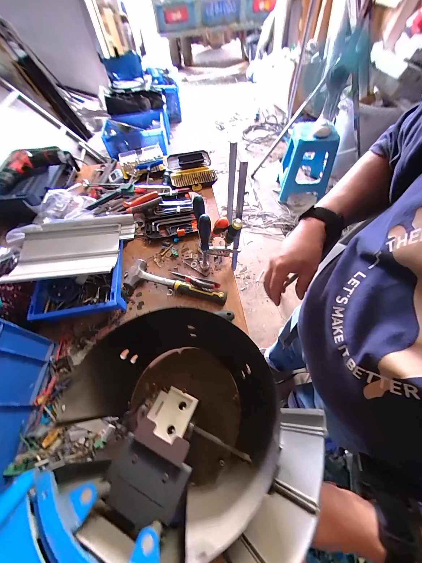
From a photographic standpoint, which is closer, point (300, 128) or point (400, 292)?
point (400, 292)

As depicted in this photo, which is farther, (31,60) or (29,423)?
(31,60)

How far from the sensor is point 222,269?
65.3 cm

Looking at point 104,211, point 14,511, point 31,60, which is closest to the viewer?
point 14,511

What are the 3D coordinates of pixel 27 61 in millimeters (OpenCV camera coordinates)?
(-1369, -1641, 1578)

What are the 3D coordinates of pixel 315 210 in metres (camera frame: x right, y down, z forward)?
(0.170, -0.115, 0.344)

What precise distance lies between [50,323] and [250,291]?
0.976 meters

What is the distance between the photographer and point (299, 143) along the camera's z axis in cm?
133.5

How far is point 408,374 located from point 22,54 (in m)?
2.662

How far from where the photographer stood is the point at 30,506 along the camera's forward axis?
0.215 metres

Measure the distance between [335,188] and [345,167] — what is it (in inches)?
58.40

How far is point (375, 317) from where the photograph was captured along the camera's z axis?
238 millimetres

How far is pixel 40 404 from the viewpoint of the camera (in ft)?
1.519

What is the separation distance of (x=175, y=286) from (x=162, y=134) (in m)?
1.761

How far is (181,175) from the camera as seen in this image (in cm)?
83.4

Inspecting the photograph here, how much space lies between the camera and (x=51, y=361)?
0.513 meters

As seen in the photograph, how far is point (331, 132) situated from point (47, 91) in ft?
7.403

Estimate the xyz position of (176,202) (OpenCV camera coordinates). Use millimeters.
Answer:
(-125, -283, 760)

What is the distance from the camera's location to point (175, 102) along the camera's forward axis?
2.002 meters

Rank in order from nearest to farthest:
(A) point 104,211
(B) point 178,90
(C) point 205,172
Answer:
(A) point 104,211
(C) point 205,172
(B) point 178,90

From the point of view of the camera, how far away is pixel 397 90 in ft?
3.934

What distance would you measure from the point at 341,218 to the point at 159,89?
85.91 inches
